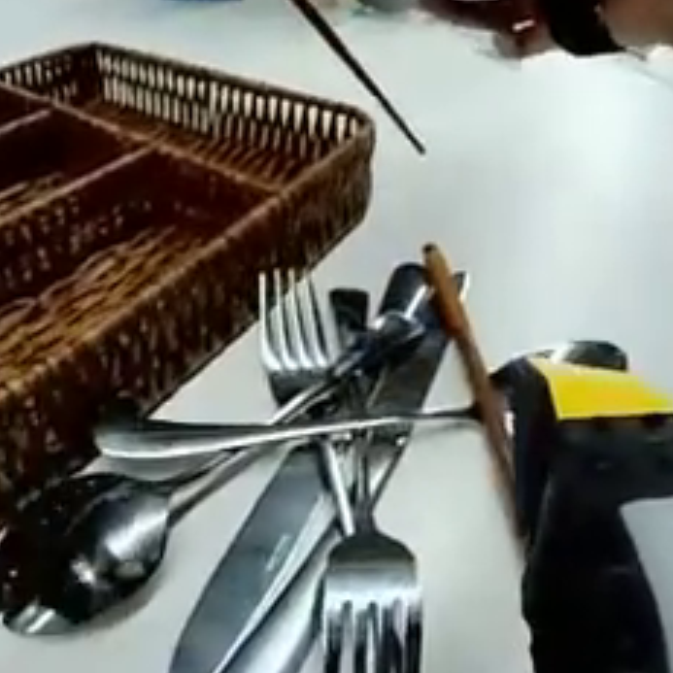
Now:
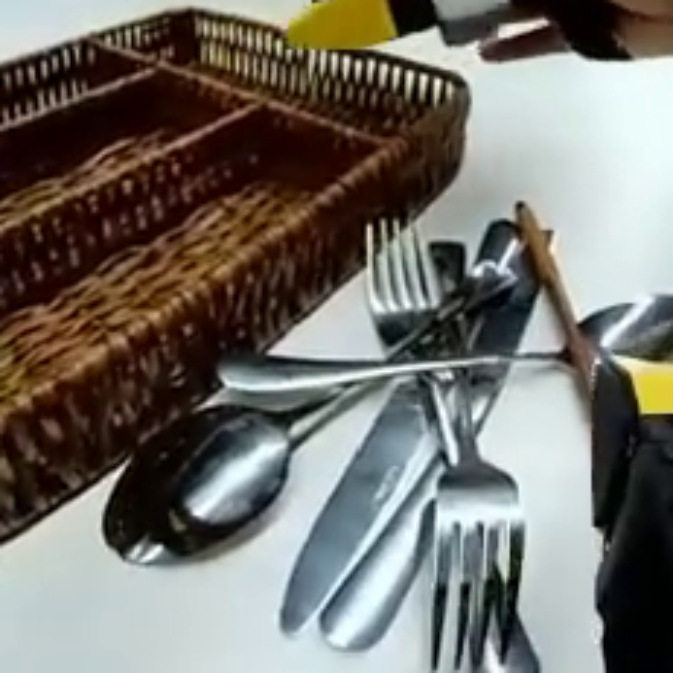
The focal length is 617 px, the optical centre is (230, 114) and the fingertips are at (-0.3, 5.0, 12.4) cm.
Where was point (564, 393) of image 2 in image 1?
[473, 452]
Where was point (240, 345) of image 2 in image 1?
[121, 407]
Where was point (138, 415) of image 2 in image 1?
[13, 481]
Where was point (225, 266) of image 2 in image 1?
[104, 323]
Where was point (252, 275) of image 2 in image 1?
[126, 335]
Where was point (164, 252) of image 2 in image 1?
[50, 305]
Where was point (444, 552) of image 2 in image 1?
[335, 630]
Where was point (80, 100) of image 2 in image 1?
out of view
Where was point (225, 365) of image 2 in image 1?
[102, 431]
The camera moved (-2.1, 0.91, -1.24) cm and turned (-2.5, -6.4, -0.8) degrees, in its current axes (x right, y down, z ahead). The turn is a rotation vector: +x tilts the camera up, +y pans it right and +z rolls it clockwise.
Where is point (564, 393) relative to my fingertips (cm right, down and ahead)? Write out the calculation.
In image 1: (473, 452)
Lens distortion: too large to triangulate
Estimated depth: about 19.2 cm
Right of the camera: about 12.7 cm
Down from the camera: about 10.6 cm
From the fingertips = (right, down, depth) - fingertips = (12.7, 10.6, 19.2) - (-0.3, 5.0, 12.4) = (13.0, 5.6, 6.8) cm
Between the fingers? no
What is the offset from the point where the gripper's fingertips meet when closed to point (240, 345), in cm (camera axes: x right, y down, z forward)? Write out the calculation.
In image 1: (121, 407)
Lens distortion: too large to triangulate
Estimated depth: about 21.7 cm
Right of the camera: about 0.4 cm
Down from the camera: about 8.5 cm
From the fingertips = (right, down, depth) - fingertips = (0.4, 8.5, 21.7) - (-0.3, 5.0, 12.4) = (0.7, 3.5, 9.3) cm
Between the fingers? no
